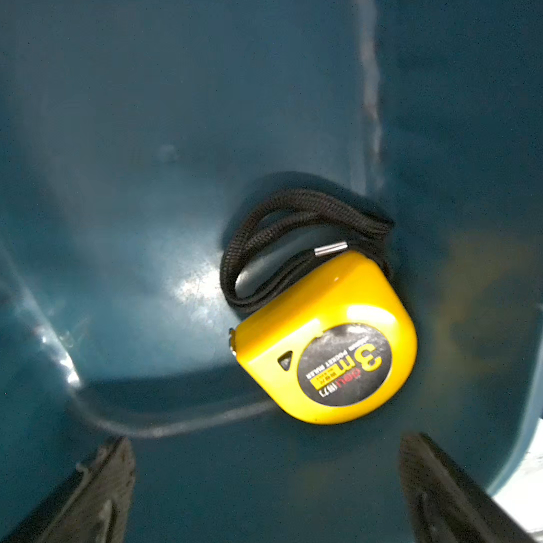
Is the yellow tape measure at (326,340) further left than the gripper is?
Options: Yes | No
No
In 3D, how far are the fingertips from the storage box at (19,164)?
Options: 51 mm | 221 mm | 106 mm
106 mm
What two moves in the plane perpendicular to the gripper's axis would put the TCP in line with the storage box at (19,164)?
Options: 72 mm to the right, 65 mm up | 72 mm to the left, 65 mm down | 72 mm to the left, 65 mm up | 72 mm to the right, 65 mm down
72 mm to the left, 65 mm up
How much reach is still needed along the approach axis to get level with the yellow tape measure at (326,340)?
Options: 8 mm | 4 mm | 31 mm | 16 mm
31 mm
